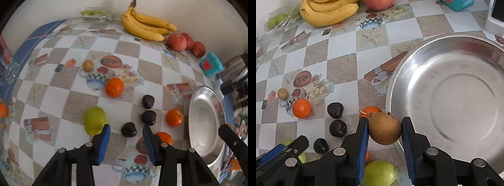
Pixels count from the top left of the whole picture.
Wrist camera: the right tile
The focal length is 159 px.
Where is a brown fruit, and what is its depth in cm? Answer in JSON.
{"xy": [385, 128], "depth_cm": 10.6}
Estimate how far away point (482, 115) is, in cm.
20.5
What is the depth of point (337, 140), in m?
0.240
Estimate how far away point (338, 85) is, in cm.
28.7
